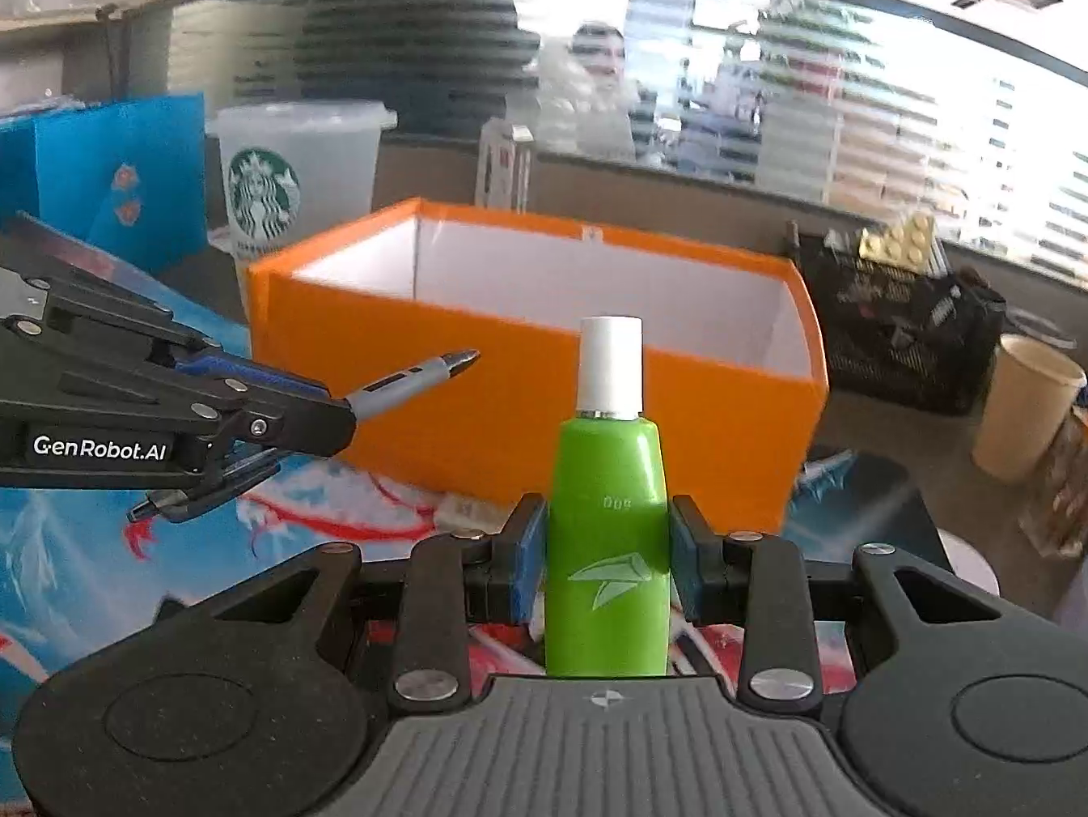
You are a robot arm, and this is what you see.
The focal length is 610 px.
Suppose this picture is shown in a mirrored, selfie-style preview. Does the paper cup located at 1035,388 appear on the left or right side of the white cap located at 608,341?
left
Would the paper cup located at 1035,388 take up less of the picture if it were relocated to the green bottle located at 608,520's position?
no
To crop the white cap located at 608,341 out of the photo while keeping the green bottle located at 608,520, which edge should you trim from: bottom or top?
top
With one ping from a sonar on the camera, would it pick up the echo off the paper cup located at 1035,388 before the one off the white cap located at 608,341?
no
